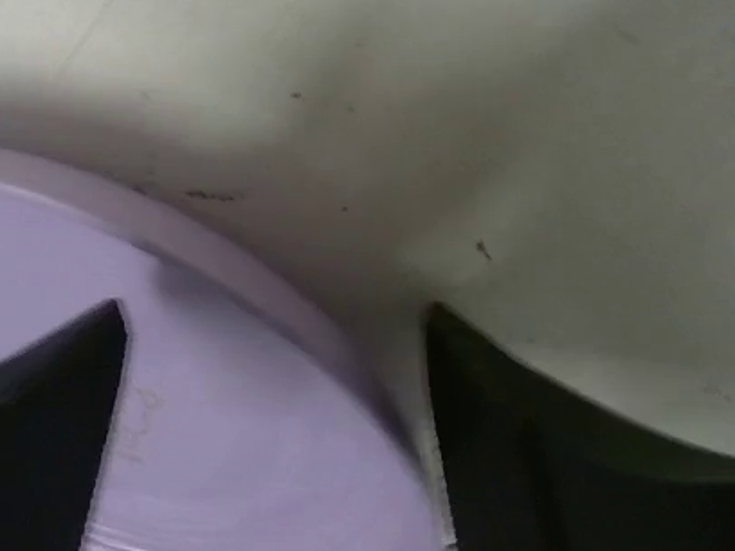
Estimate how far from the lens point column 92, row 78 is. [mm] 121 millimeters
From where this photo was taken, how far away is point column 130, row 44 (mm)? 114 millimeters
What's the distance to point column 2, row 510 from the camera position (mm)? 85 millimeters
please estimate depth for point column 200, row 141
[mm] 126 millimeters
